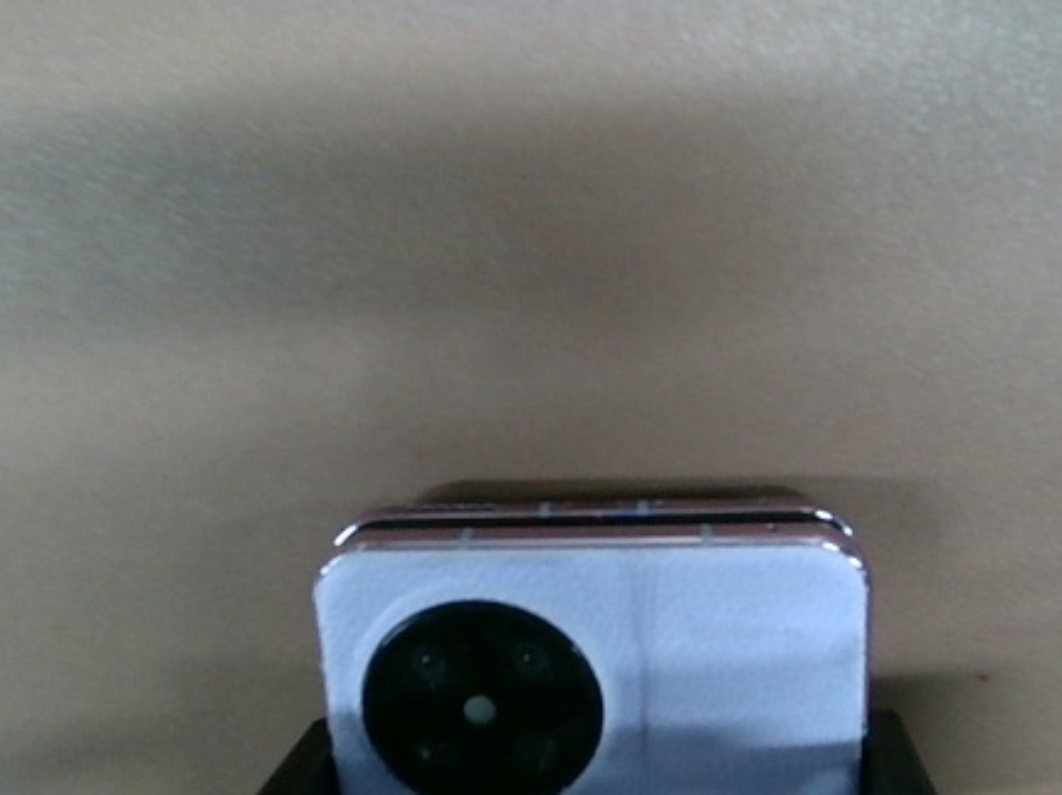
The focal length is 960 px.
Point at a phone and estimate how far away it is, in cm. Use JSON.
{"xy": [596, 692], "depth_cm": 12.6}
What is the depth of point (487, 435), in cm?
14.2
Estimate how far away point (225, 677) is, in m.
0.15
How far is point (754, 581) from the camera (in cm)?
12.4
